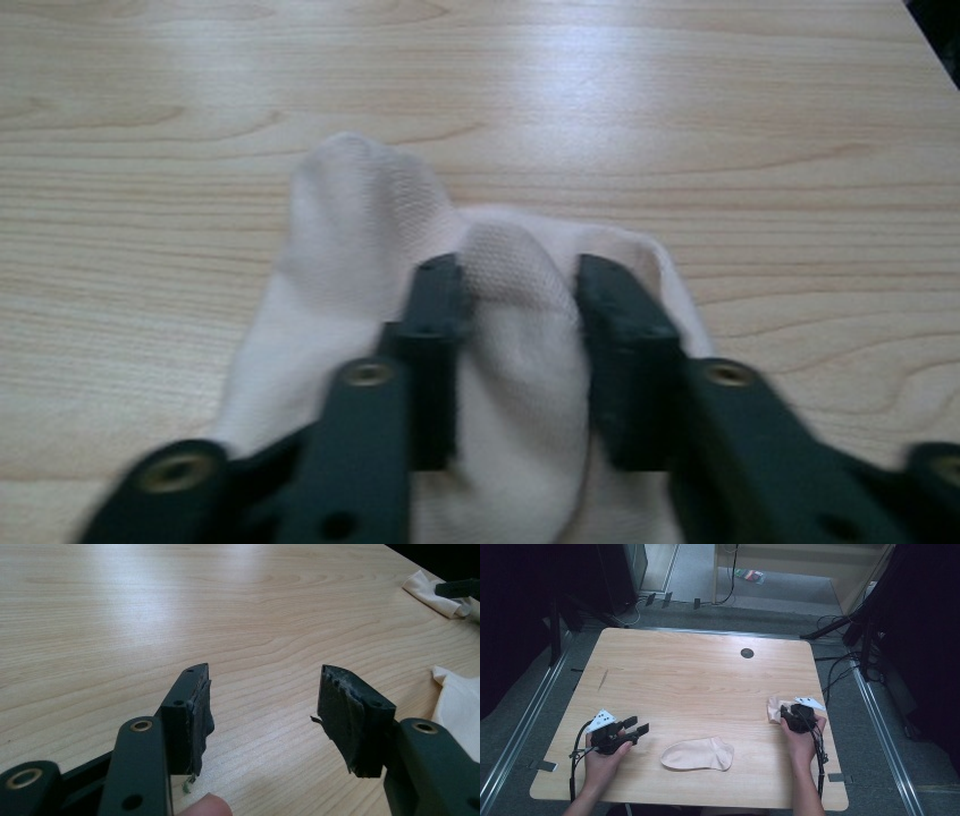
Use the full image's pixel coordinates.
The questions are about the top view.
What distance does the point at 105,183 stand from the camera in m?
0.144

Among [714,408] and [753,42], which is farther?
[753,42]

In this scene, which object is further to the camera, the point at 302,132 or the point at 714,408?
the point at 302,132

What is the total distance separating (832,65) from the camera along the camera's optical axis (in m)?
0.164

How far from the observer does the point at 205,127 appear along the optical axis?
15.5cm

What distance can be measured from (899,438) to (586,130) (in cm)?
10.6

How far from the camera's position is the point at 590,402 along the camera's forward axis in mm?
81

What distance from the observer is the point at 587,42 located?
0.570ft

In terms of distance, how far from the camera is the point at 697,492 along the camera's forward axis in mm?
62

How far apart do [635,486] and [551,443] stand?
0.014 m

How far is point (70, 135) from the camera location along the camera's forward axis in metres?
0.156

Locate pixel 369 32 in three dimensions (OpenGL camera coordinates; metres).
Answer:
(-0.040, 0.088, -0.180)

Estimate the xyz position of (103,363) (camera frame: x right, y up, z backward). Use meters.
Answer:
(-0.087, -0.021, -0.113)

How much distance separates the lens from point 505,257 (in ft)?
0.305

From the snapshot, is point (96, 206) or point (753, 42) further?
point (753, 42)

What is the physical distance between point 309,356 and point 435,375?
3.0 centimetres
